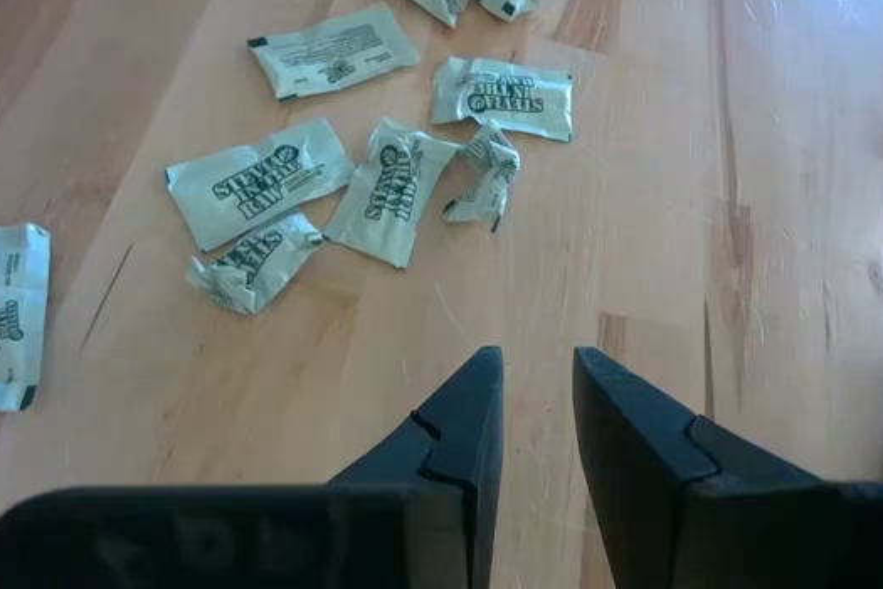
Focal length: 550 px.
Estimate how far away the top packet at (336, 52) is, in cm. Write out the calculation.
Actual size ~ 5.9 cm
Edges: (267, 72), (402, 34)
Size in the image = sqrt((402 - 267)**2 + (72 - 34)**2) = 140 px
Depth = focal length * actual size / size in the image = 550 * 5.9 / 140 = 23.2 cm
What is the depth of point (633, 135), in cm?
24.2
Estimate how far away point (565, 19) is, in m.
0.260
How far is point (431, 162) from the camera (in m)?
0.210
